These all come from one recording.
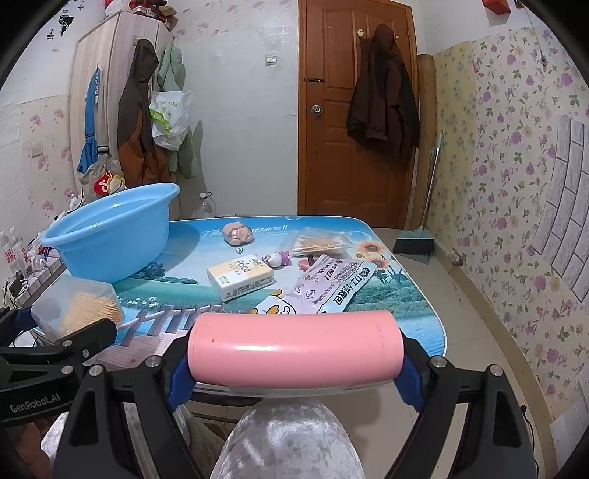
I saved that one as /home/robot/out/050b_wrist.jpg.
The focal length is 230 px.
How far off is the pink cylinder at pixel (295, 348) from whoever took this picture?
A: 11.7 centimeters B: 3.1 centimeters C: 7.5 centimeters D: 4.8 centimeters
C

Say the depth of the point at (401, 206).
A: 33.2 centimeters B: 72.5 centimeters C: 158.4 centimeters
C

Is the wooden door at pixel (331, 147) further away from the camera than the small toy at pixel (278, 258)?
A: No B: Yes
B

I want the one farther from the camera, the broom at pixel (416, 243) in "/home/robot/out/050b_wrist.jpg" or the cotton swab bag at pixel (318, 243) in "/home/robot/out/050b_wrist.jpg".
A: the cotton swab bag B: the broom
B

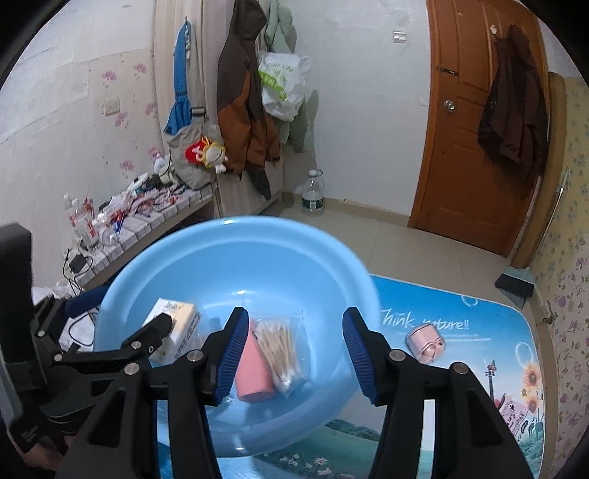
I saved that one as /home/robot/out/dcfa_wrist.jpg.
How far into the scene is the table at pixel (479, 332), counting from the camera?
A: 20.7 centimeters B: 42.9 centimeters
A

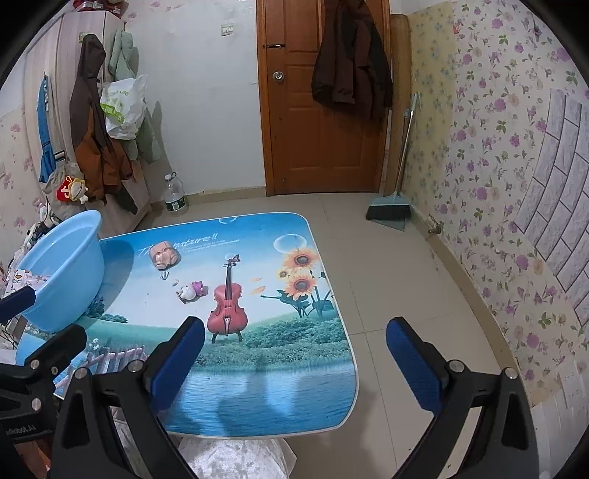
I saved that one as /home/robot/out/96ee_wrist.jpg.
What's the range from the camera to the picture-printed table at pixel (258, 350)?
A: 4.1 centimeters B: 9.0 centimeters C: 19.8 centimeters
C

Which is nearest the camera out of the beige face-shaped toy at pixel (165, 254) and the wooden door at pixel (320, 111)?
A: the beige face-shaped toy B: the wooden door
A

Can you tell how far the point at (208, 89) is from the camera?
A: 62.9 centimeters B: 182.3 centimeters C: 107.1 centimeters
C

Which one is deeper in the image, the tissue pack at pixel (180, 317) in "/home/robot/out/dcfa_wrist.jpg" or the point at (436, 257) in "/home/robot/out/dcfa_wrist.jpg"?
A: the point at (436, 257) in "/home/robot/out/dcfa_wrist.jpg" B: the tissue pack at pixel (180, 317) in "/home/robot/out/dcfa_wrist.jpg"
A

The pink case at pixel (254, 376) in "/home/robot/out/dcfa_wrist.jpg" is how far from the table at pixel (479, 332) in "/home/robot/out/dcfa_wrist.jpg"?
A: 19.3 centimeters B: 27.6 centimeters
B

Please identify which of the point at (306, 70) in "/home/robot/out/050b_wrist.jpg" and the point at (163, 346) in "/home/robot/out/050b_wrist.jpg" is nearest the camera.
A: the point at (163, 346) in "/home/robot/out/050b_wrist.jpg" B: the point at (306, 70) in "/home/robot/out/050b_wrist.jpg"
A

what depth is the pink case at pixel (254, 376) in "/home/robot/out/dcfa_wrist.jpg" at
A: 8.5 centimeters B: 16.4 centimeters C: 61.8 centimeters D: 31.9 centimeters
B

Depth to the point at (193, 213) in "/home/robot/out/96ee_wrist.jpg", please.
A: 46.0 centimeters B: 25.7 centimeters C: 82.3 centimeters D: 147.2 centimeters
D

